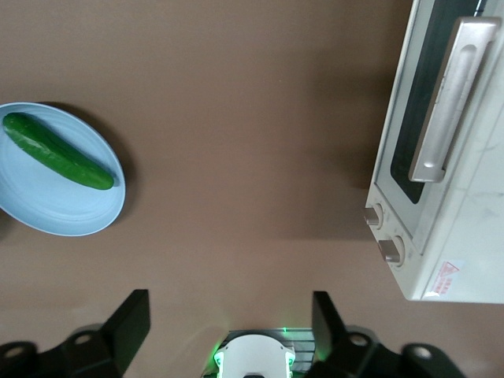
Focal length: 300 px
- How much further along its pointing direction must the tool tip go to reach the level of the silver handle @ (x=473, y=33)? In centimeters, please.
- Approximately 8.6 cm.
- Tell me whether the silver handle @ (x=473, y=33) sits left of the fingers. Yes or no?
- No.
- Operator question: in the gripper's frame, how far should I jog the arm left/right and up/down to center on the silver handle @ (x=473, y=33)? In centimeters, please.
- 16.8 cm right; 15.8 cm up.
